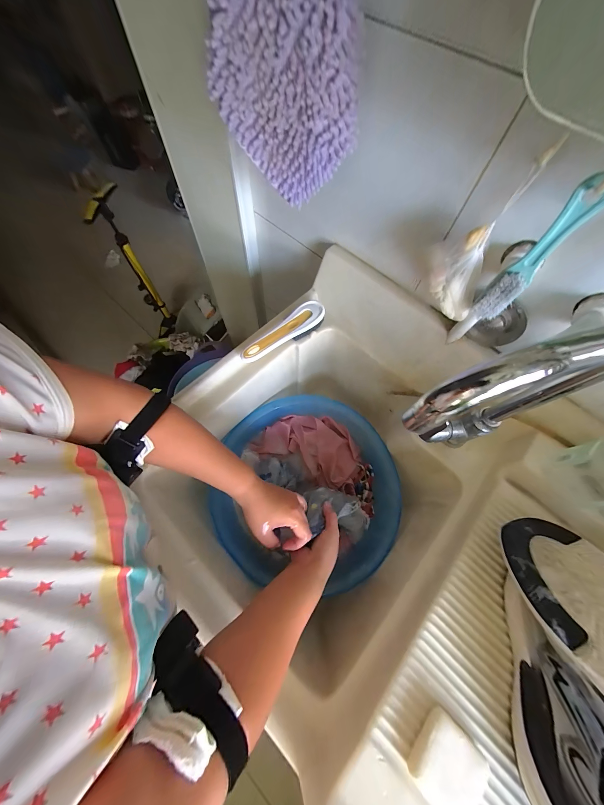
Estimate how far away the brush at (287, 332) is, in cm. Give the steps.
Edge pixels: (246, 360), (320, 302)
True span across the line of sight ~ 18.0 cm
Apparent span = sqrt((320 - 246)**2 + (360 - 302)**2) = 94 px
Focal length ~ 260 px
Depth = focal length * true span / apparent span = 260 * 18.0 / 94 = 49.8 cm
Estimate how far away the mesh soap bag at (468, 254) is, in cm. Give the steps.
Edge pixels: (565, 134), (458, 321)
True span across the line of sight ~ 25.8 cm
Apparent span = sqrt((565 - 458)**2 + (321 - 134)**2) = 215 px
Depth = focal length * true span / apparent span = 260 * 25.8 / 215 = 31.2 cm
